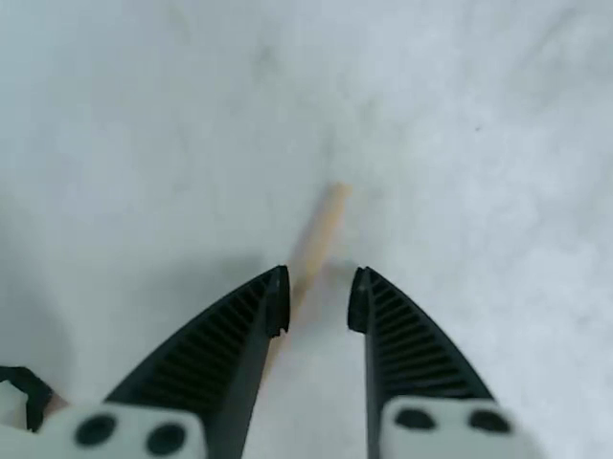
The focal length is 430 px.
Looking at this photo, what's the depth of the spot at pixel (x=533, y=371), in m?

0.140 metres

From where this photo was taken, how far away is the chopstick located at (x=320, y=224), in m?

0.136 metres

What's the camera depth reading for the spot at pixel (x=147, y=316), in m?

0.149 metres

